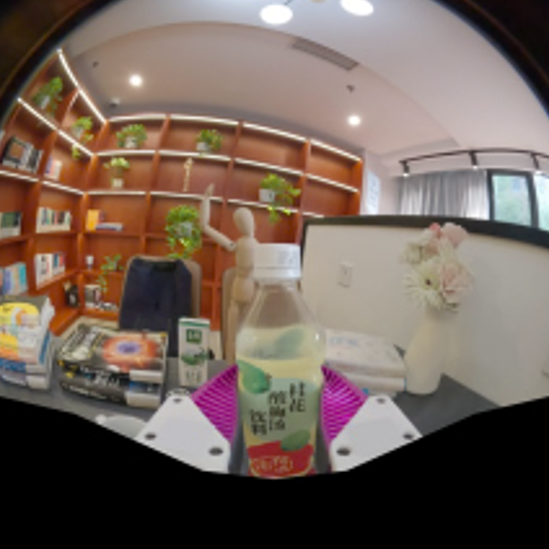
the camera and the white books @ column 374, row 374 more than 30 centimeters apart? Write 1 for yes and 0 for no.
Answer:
1
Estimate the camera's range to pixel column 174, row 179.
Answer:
It's roughly 204 centimeters from the lens.
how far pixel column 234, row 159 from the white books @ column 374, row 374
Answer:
I get 219 centimeters.
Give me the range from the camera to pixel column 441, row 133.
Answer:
That's 153 centimeters.
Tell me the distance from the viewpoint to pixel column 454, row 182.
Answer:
Roughly 176 centimeters.
